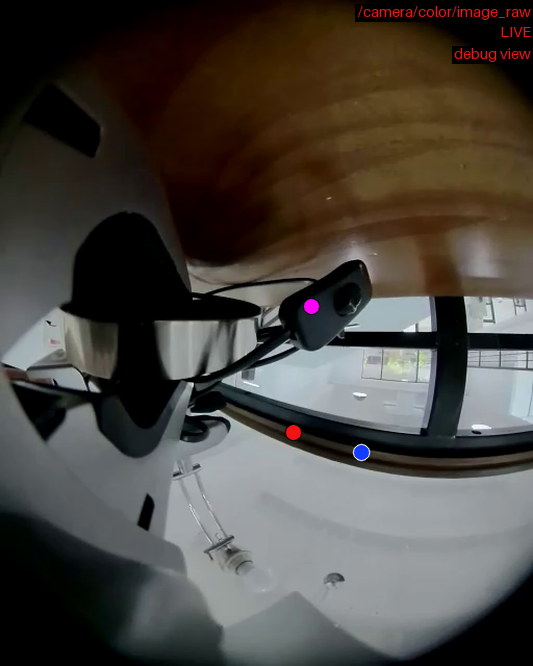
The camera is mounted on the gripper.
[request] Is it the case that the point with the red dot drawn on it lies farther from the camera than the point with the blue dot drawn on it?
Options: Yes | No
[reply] Yes
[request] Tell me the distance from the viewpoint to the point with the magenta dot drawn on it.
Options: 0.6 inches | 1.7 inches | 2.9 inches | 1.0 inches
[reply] 2.9 inches
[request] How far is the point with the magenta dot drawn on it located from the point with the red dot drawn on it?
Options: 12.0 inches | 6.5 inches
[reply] 12.0 inches
